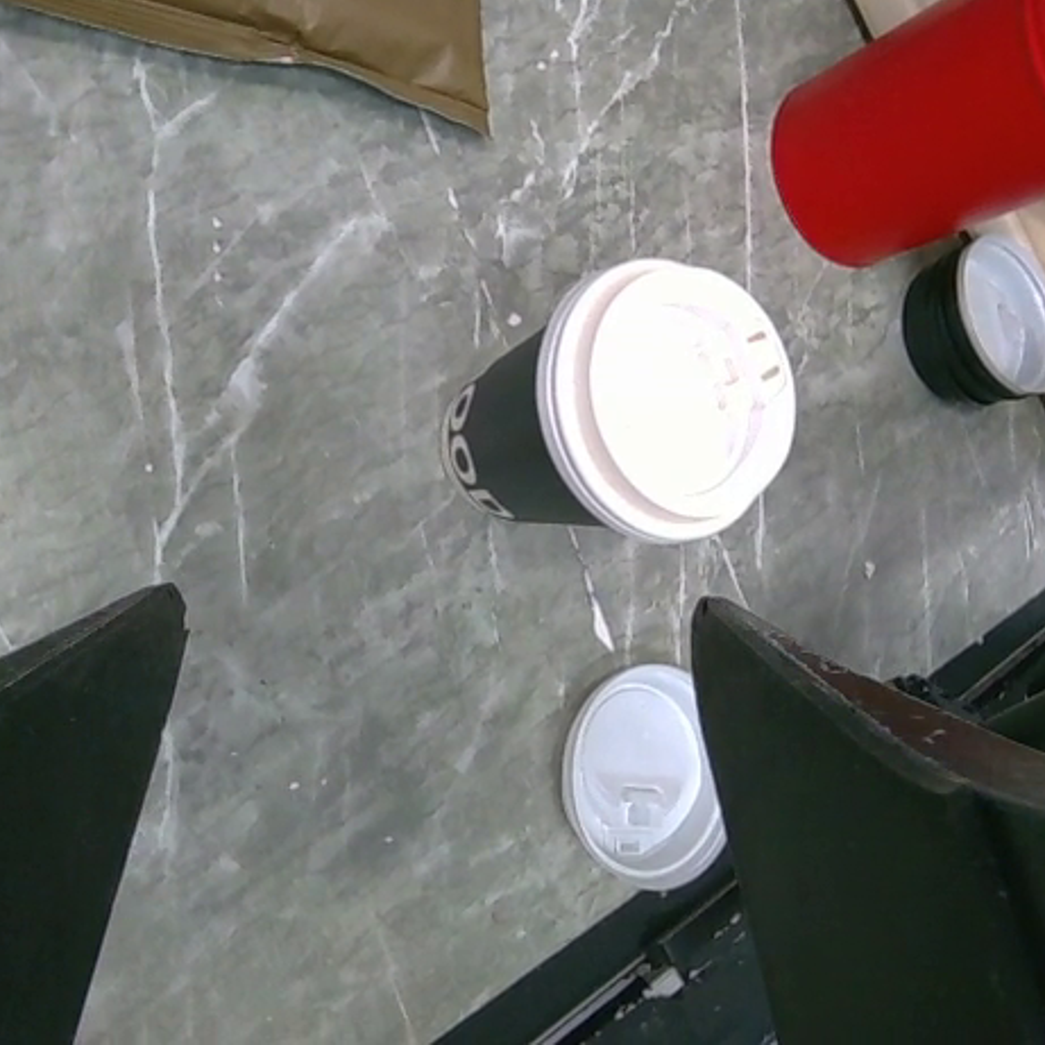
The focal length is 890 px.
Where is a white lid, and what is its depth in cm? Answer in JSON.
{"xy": [640, 796], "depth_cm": 38.7}
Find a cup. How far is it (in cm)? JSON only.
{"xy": [635, 420], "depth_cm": 26.3}
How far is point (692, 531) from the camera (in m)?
0.276
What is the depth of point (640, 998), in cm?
38.7
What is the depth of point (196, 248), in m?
0.323
